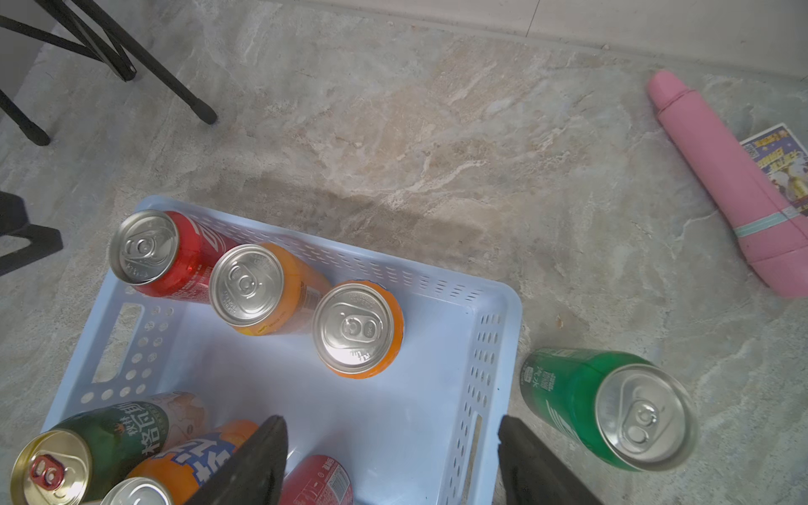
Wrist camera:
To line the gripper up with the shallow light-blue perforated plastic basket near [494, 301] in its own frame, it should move 8 centimetres to the right and 4 centimetres down.
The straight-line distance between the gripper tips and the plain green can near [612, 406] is 15 centimetres.
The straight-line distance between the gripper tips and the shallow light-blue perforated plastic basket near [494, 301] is 16 centimetres.
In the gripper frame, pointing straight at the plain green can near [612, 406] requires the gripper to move down.
